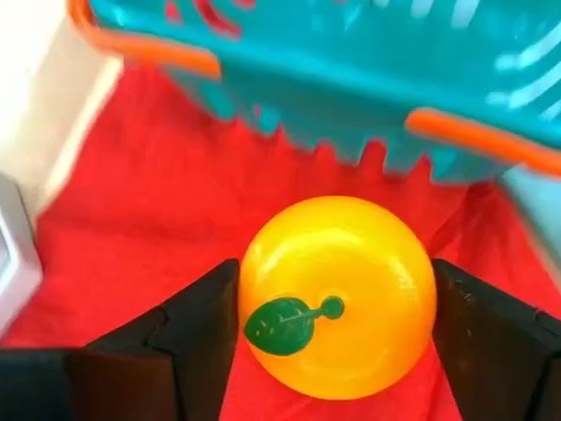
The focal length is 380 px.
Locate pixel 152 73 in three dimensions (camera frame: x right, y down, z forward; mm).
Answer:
(-81, -87, 247)

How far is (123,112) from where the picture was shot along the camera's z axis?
0.794ft

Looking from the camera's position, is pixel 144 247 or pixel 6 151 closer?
pixel 144 247

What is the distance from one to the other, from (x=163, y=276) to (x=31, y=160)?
0.379 feet

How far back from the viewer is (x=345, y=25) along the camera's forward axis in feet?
0.81

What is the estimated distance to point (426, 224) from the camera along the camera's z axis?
0.20 metres

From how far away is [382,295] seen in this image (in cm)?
8.5

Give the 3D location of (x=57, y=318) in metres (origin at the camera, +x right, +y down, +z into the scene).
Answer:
(-0.121, 0.059, 0.210)

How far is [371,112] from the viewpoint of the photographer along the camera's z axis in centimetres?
12.5

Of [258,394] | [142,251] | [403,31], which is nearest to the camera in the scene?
[258,394]

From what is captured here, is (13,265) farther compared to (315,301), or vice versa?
(13,265)

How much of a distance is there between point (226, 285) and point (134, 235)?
0.491 ft

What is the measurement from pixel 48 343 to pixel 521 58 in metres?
0.31

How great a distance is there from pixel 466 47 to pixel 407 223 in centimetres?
12.2

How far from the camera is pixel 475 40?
0.762 feet

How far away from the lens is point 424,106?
0.380 feet

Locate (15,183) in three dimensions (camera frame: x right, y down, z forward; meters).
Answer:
(-0.161, -0.016, 0.238)

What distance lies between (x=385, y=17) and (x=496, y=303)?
0.739ft

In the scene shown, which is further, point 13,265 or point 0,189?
point 0,189

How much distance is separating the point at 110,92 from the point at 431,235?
21.5 cm

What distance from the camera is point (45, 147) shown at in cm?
24.2

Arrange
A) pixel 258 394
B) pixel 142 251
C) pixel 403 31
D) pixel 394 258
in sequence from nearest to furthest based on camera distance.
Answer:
1. pixel 394 258
2. pixel 258 394
3. pixel 142 251
4. pixel 403 31

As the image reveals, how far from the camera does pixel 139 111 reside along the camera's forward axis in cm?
24.1
